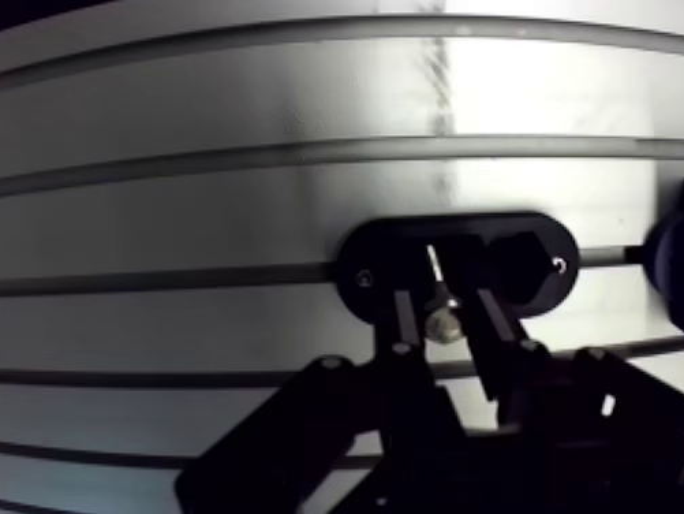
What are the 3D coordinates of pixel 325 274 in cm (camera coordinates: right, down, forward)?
(-0.7, 0.7, 22.6)

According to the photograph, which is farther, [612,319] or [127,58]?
[612,319]

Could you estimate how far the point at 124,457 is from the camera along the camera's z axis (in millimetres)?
253

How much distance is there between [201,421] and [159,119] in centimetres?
14.2

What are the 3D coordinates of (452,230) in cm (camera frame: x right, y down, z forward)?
(4.4, -1.1, 20.5)

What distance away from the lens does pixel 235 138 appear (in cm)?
20.4

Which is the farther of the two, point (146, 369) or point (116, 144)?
point (146, 369)

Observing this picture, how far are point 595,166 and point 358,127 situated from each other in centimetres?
10.4

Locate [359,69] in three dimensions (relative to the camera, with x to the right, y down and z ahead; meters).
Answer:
(0.007, -0.074, 0.197)

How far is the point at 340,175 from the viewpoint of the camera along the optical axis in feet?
0.68

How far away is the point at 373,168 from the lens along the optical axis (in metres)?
0.21

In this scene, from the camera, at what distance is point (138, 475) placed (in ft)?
0.82

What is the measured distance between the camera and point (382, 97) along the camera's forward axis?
20.0 cm

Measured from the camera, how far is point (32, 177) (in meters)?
0.21

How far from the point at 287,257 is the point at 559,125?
0.13 metres

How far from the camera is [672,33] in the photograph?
18.9 cm

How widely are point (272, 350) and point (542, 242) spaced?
0.12 metres

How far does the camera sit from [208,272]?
0.23 m

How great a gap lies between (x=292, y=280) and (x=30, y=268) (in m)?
0.13

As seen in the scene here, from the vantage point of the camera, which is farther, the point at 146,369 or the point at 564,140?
the point at 146,369

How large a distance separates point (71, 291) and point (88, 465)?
4.08 inches
